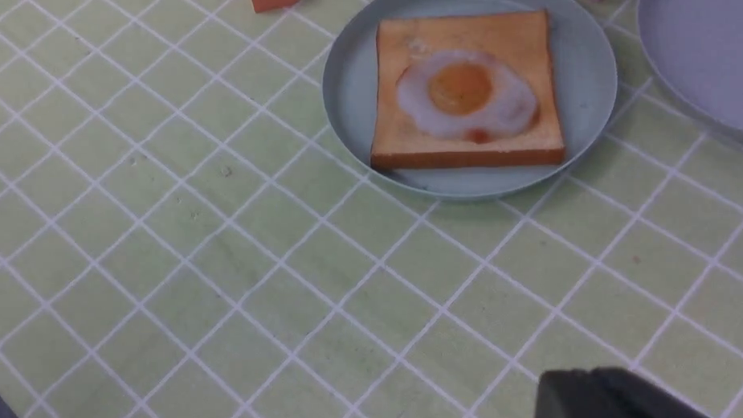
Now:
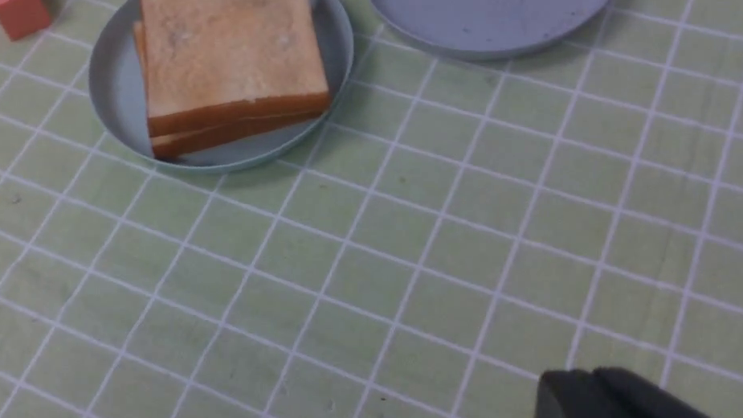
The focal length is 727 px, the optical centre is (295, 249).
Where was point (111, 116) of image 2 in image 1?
[337, 111]
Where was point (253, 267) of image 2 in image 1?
[446, 308]
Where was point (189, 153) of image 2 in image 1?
[407, 170]
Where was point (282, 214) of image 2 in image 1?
[490, 260]
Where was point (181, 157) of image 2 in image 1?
[396, 172]
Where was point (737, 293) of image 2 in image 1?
out of view
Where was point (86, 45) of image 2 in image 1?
[327, 33]
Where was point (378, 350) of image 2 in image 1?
out of view
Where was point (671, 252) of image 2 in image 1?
out of view
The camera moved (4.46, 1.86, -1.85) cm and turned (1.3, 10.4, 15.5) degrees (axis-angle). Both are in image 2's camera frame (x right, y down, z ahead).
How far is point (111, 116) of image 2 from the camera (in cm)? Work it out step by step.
In image 1: (337, 111)
Lens distortion: small
Corrected for the turn = (337, 111) rotated by (-1.3, -10.4, -15.5) degrees = (170, 138)
Disparity in x = 170 - 111 = 59 px
Pixels from centre = 170 - 295 = -125 px
Depth = (focal length * move right - pixels from centre * move ahead) / disparity = (727 * 4.46 - (-125) * (-1.85)) / 59 = (3242.42 - 231.25) / 59 = 3011.17 / 59 = 51.0 cm
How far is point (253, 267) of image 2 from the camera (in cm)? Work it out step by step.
In image 1: (446, 308)
Lens distortion: small
Corrected for the turn = (446, 308) rotated by (-1.3, -10.4, -15.5) degrees = (326, 299)
Disparity in x = 326 - 253 = 73 px
Pixels from centre = 326 - 295 = 31 px
Depth = (focal length * move right - pixels from centre * move ahead) / disparity = (727 * 4.46 - 31 * (-1.85)) / 73 = (3242.42 - (-57.35)) / 73 = 3299.77 / 73 = 45.2 cm
